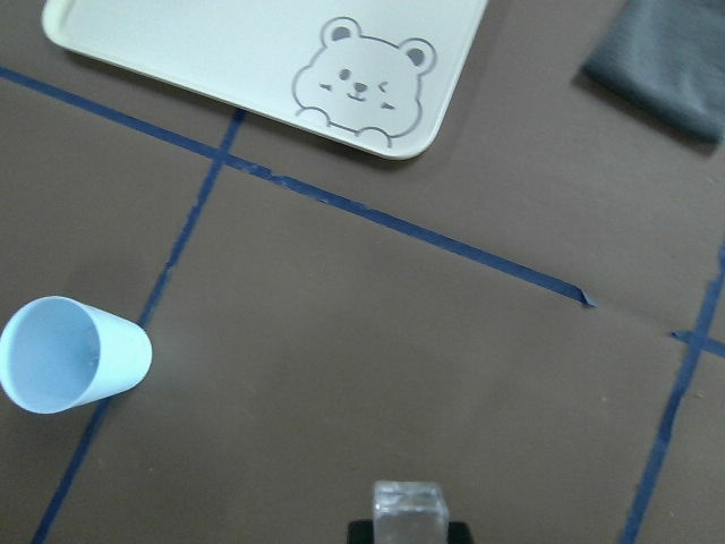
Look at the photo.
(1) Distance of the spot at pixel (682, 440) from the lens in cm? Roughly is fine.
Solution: About 36 cm
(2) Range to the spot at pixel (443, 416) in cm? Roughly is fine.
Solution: About 39 cm
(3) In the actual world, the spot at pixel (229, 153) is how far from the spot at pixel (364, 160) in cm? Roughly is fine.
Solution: About 12 cm
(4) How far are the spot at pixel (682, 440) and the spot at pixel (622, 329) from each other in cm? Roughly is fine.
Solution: About 8 cm
